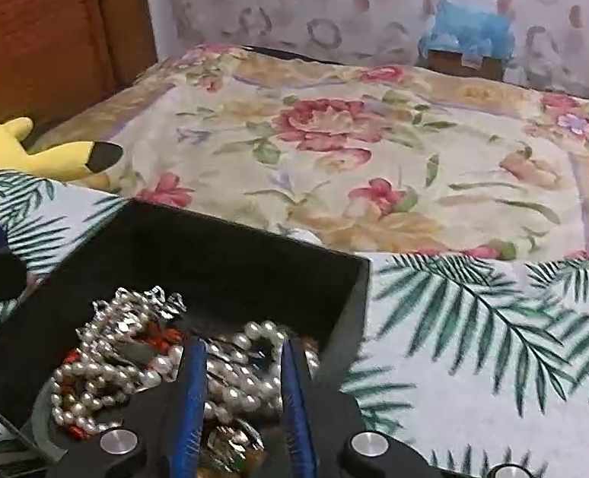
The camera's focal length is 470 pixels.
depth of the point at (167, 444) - 7.9 cm
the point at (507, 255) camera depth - 67.5 cm
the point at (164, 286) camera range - 24.3 cm
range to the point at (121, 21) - 132.2 cm
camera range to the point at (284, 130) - 102.5 cm
